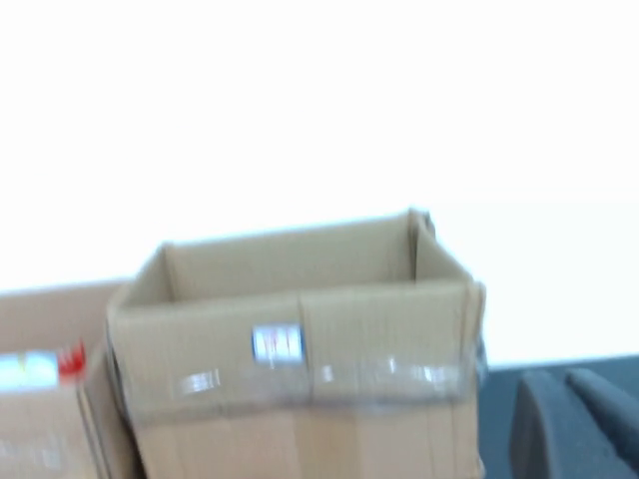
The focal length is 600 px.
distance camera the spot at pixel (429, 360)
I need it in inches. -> Approx. 19 in
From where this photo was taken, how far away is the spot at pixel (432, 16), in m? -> Approx. 0.58 m
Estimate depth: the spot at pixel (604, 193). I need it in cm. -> Approx. 65 cm
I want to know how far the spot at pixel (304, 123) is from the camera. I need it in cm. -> Approx. 61 cm
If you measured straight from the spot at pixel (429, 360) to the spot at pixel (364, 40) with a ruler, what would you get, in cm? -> Approx. 31 cm
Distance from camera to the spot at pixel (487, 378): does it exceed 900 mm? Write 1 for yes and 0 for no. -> 0
